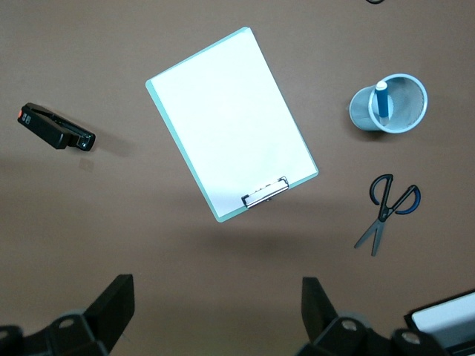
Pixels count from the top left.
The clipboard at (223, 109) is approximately 22.0 centimeters in width.
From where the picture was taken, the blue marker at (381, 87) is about 42.0 centimeters away.
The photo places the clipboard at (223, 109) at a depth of 54.6 centimeters.
